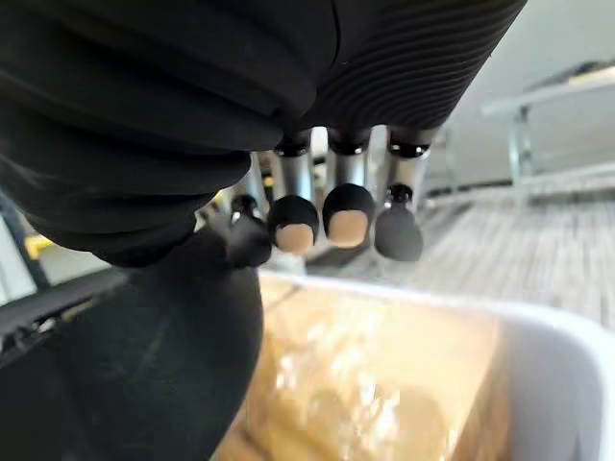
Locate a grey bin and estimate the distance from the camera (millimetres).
x=538, y=336, 141 mm
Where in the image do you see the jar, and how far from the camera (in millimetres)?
No jar visible.
